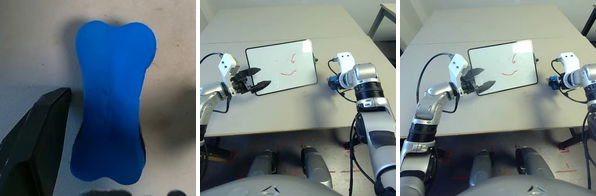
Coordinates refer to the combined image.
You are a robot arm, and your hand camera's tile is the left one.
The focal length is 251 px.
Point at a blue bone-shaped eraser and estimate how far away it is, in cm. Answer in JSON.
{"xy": [111, 100], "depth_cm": 11.9}
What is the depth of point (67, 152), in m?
0.139
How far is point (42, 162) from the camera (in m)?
0.083
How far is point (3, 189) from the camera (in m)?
0.066
